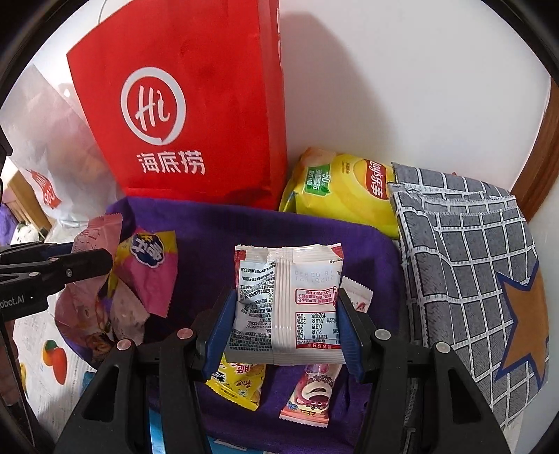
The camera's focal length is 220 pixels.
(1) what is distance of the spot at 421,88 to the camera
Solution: The depth of the spot at 421,88 is 18.3 centimeters.
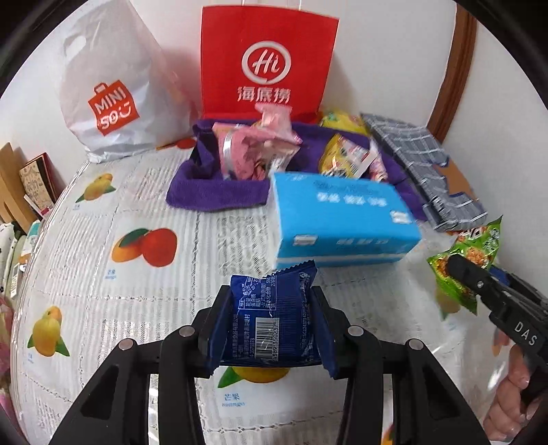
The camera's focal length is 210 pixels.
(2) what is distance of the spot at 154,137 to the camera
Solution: The depth of the spot at 154,137 is 31.3 centimeters.
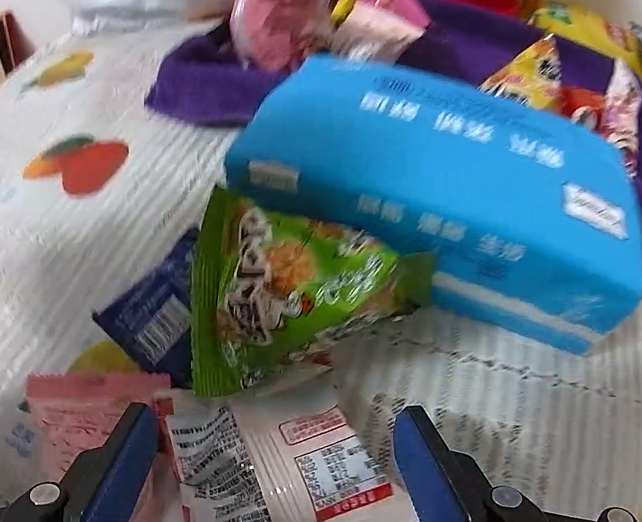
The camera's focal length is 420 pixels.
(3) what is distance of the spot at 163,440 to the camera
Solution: The depth of the spot at 163,440 is 12.3 centimeters.
